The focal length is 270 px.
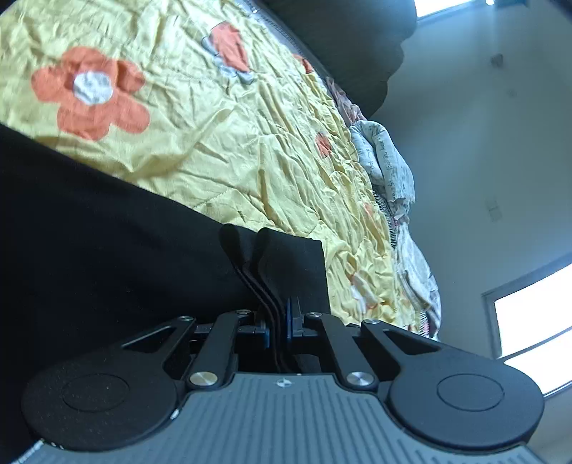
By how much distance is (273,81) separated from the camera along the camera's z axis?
1.323ft

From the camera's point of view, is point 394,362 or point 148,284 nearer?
point 394,362

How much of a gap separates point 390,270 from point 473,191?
171.0 cm

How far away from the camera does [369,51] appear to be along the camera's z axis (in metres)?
1.358

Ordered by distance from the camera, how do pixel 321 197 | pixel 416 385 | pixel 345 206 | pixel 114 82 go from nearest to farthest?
pixel 416 385 → pixel 114 82 → pixel 321 197 → pixel 345 206

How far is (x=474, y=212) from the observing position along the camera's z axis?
5.254 ft

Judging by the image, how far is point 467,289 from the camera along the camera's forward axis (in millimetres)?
1593

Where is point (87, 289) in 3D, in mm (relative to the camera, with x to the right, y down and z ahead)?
(-88, 22, 94)

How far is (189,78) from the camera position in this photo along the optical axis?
0.218 m

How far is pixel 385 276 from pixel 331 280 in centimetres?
21.2

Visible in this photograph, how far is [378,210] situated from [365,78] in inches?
55.65

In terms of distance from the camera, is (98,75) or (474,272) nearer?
(98,75)

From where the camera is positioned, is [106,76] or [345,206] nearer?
[106,76]

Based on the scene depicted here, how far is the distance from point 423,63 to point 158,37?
6.934 feet

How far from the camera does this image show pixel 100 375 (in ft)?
0.169

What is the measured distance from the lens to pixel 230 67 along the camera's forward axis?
0.294m

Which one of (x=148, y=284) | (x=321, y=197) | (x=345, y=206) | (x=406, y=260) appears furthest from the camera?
(x=406, y=260)

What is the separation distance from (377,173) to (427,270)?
1.417 ft

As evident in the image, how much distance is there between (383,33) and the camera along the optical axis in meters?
1.206

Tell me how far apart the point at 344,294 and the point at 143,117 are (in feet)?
0.965

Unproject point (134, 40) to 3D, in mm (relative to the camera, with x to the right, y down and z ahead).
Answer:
(-137, -183, 166)

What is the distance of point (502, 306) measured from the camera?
1.415 metres

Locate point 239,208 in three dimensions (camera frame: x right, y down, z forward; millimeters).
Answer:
(-37, -26, 220)
